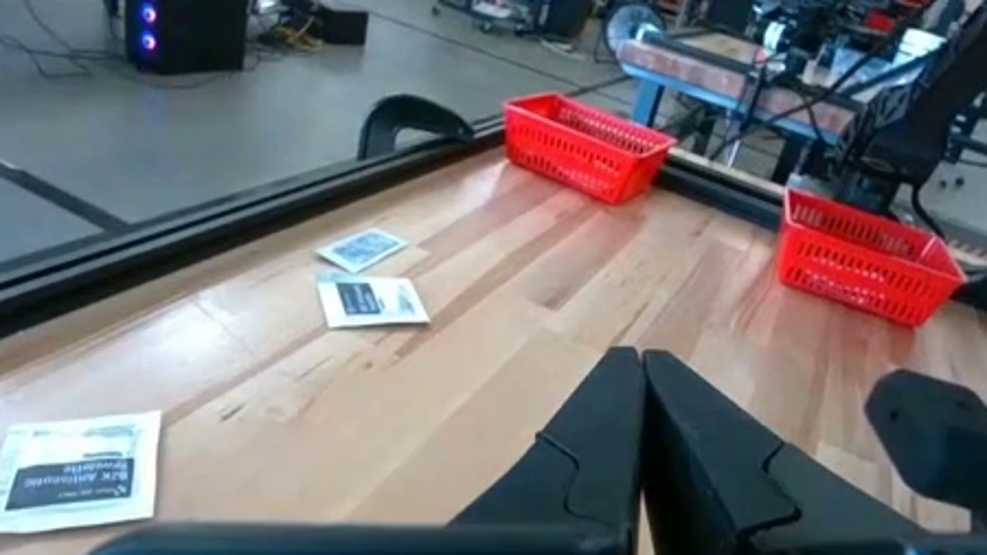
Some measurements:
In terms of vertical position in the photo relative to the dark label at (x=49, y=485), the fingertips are further up.
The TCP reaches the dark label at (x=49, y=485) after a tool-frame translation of 202 millimeters to the left, 104 millimeters down and 112 millimeters forward.
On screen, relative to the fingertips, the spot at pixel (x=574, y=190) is higher.
